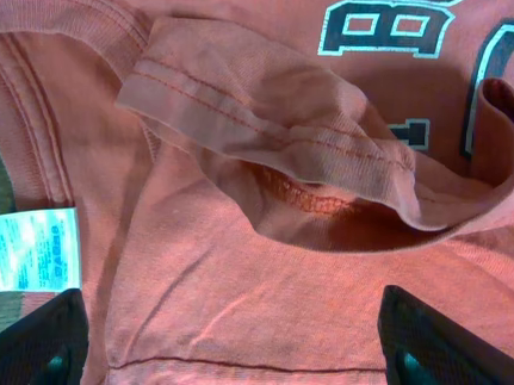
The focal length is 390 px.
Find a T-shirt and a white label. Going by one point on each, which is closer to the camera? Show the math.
T-shirt: pixel (315, 126), depth ≈ 10.9 cm
White label: pixel (29, 240), depth ≈ 14.9 cm
Comparison: 10.9 < 14.9
Closer: T-shirt
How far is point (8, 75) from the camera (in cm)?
15.0
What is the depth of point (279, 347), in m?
0.153
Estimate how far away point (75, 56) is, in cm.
14.9
